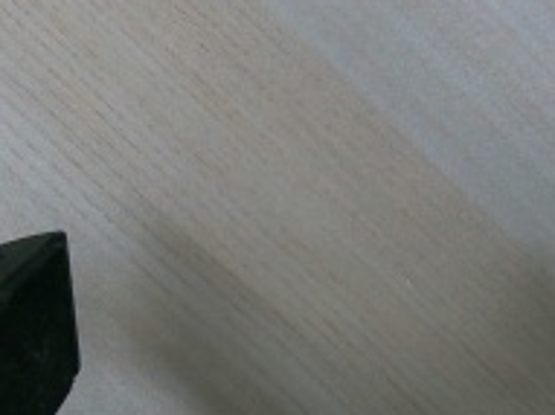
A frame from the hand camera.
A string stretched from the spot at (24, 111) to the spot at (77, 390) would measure 5.1 centimetres.
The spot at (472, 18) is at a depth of 11.2 centimetres.
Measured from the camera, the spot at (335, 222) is 11.3 centimetres away.
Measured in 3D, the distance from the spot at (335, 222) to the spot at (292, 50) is 3.2 centimetres.
